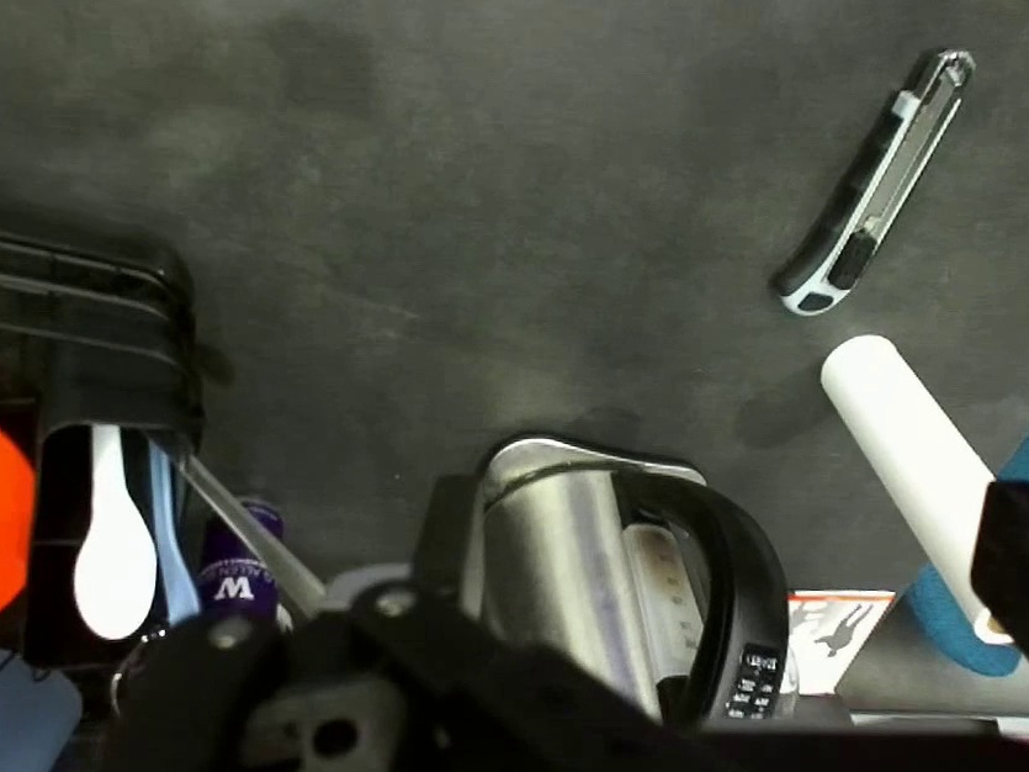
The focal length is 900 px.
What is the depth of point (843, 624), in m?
0.799
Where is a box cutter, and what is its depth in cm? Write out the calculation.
Pixel: (878, 185)
Edges: (851, 163), (908, 200)
Apparent span = √((908 − 851)² + (200 − 163)²) = 68 px
Real span ≈ 3.8 cm
Depth = focal length × real span ÷ apparent span = 900 × 3.8 ÷ 68 = 50.3 cm
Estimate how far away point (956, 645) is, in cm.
100.5
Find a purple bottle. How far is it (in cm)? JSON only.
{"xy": [238, 583], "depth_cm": 54.9}
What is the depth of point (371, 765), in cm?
11.4
